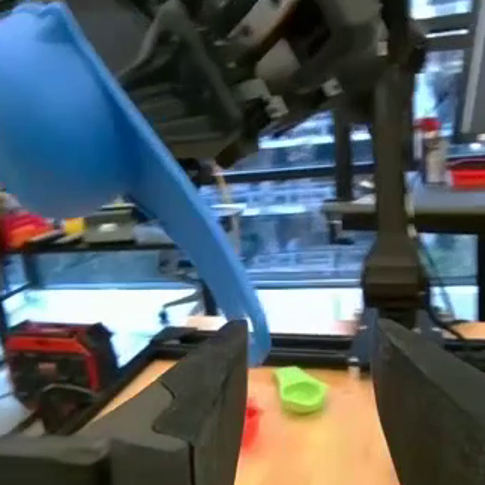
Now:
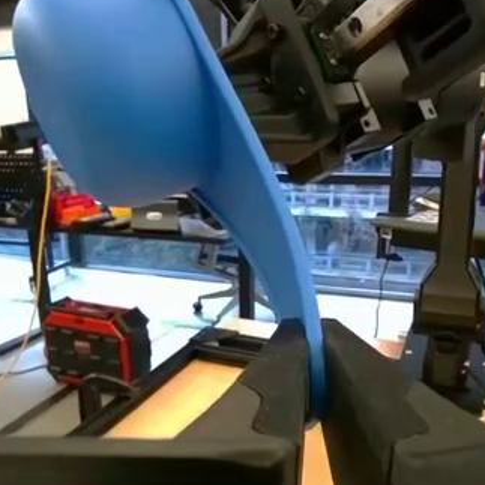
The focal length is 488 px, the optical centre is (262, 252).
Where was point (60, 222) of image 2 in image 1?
[10, 245]
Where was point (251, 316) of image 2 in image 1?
[213, 313]
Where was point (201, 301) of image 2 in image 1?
[166, 309]
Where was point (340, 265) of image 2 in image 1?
[303, 260]
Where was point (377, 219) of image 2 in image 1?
[325, 206]
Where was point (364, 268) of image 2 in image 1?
[327, 260]
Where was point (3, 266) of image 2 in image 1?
out of view
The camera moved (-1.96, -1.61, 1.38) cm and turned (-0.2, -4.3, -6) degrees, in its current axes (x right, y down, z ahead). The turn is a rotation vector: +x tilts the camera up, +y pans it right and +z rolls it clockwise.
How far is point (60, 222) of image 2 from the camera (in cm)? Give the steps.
Match in image 1: (10, 245)
Lens distortion: small
With the camera's turn undone = (10, 245) rotated by (0.2, 4.3, 6) degrees = (57, 220)
Shift in x = 57 - 60 = -3 px, too small to triangulate
Depth by eye ≈ 229.9 cm
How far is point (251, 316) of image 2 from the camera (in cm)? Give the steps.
Match in image 1: (213, 313)
Lens distortion: small
With the camera's turn undone = (213, 313) rotated by (0.2, 4.3, 6) degrees = (244, 307)
Shift in y = 307 - 316 = -9 px, too small to triangulate
Depth by eye ≈ 249.7 cm
